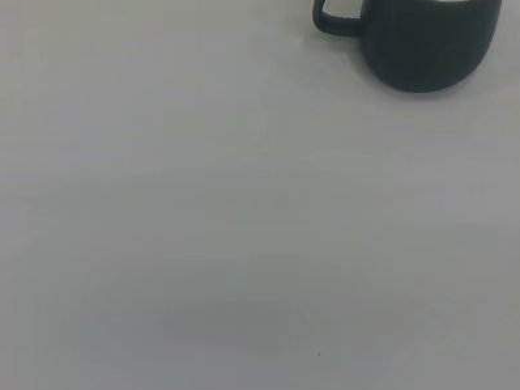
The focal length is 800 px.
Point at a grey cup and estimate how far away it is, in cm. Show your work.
Pixel: (423, 17)
Endpoints: (315, 26), (495, 26)
Size in pixels = 495 − 315 = 180 px
True size ≈ 12.4 cm
Distance from the camera = focal length × true size / size in pixels = 800 × 12.4 / 180 = 55.1 cm
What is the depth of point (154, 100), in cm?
58.0
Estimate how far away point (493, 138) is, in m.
0.570
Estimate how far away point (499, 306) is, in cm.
51.2
